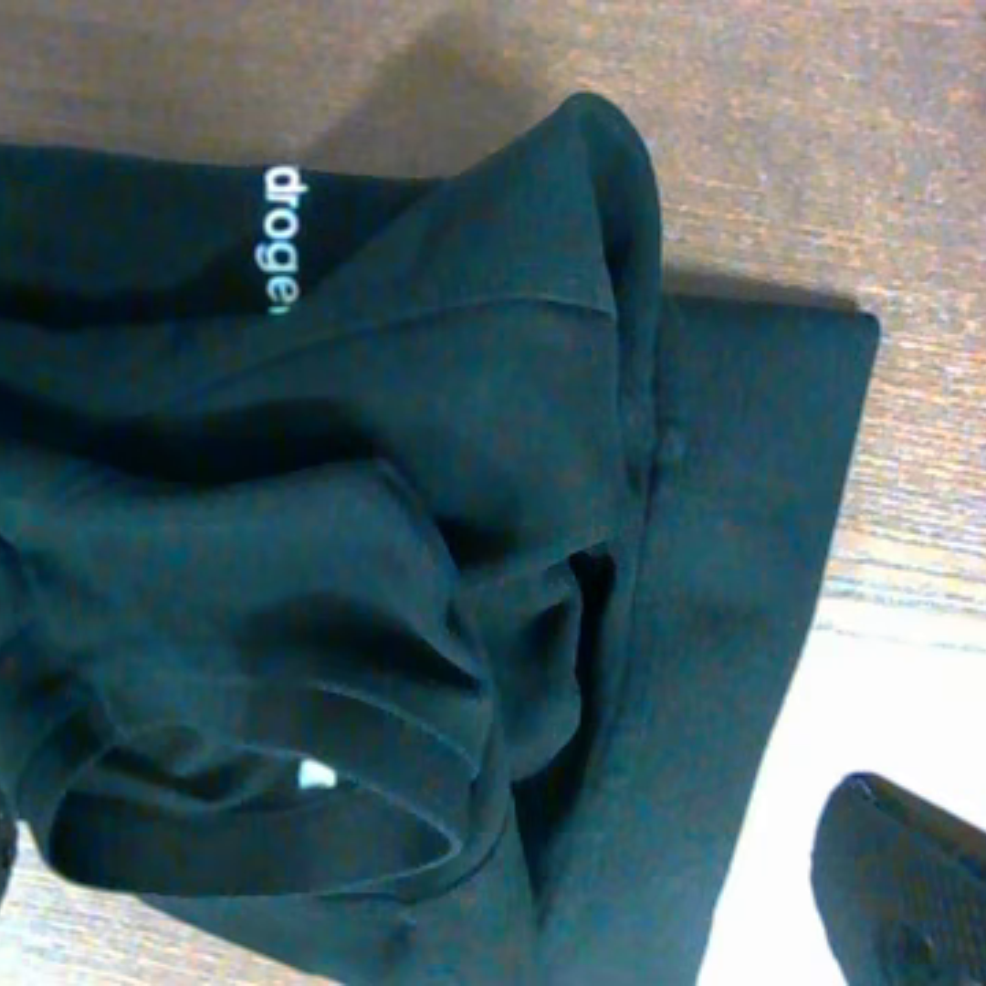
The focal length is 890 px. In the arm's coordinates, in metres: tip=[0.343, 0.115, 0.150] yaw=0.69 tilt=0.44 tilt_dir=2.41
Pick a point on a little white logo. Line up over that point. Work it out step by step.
Little white logo: at (280, 256)
Going straight down, the gripper lands at: (442, 651)
Offset right in the image ~ -0.046 m
Offset up in the image ~ 0.100 m
Image right, in the arm's axes = (cos(yaw), sin(yaw)) = (cos(0.69), sin(0.69)) = (0.771, 0.637)
Image up, in the arm's axes = (-sin(yaw), cos(yaw)) = (-0.637, 0.771)
Move = offset right * image right + offset up * image up = -0.046 * (0.771, 0.637) + 0.100 * (-0.637, 0.771) = (-0.099, 0.048) m
Goal = tip + move = (0.343, 0.115) + (-0.099, 0.048) = (0.244, 0.163) m
Distance to move = sqrt((-0.099)**2 + 0.048**2) = 0.110 m
Lined up to begin with (within 0.02 m)? 0.110 >= 0.02, so no
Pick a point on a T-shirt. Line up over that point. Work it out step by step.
T-shirt: at (256, 680)
Going straight down, the gripper lands at: (442, 651)
Offset right in the image ~ -0.041 m
Offset up in the image ~ -0.007 m
Image right, in the arm's axes = (cos(yaw), sin(yaw)) = (cos(0.69), sin(0.69)) = (0.771, 0.637)
Image up, in the arm's axes = (-sin(yaw), cos(yaw)) = (-0.637, 0.771)
Move = offset right * image right + offset up * image up = -0.041 * (0.771, 0.637) + (-0.007) * (-0.637, 0.771) = (-0.027, -0.032) m
Goal = tip + move = (0.343, 0.115) + (-0.027, -0.032) = (0.316, 0.083) m
Distance to move = sqrt((-0.027)**2 + (-0.032)**2) = 0.042 m
Lined up to begin with (within 0.02 m)? 0.042 >= 0.02, so no
